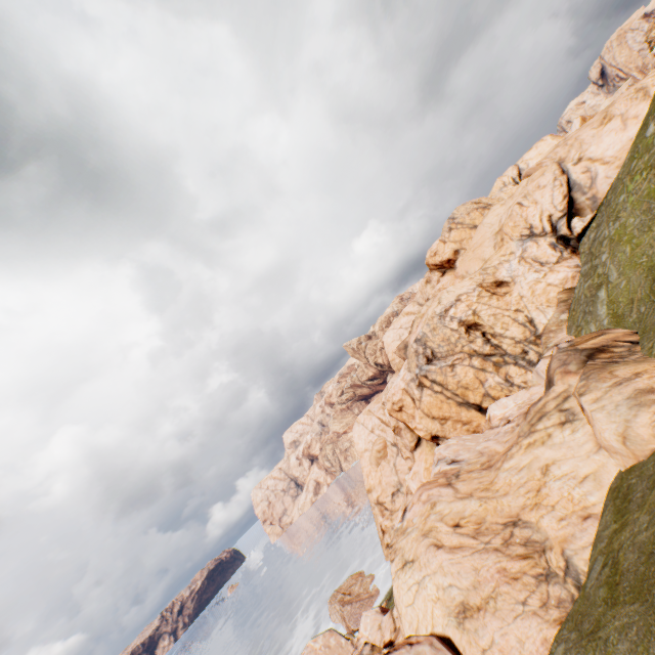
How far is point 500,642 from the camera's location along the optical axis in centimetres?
1218

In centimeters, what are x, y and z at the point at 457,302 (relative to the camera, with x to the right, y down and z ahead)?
(1555, -299, 3903)

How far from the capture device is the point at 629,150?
85.6 feet

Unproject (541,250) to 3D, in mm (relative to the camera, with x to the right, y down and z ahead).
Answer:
(24080, -8678, 36781)

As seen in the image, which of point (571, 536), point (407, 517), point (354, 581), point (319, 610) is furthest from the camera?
point (319, 610)

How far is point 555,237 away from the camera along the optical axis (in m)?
35.8

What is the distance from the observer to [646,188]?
21.9m

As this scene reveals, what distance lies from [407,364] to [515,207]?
23.1 metres

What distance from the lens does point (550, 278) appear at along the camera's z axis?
34562 millimetres

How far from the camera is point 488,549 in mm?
14766

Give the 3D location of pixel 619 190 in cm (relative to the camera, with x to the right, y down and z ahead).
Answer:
(2212, -1034, 2480)

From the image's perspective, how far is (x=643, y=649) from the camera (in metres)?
7.61

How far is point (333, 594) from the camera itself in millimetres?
56781

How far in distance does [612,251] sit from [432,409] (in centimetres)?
2435

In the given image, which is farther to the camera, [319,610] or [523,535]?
[319,610]

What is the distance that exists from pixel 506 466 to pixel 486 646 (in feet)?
28.8

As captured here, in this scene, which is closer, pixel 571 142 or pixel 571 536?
pixel 571 536

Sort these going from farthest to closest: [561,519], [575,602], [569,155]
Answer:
1. [569,155]
2. [561,519]
3. [575,602]

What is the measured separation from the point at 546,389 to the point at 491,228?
2962cm

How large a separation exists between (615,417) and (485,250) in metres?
35.6

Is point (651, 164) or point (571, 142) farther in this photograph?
point (571, 142)

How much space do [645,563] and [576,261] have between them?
108 feet

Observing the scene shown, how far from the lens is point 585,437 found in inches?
635
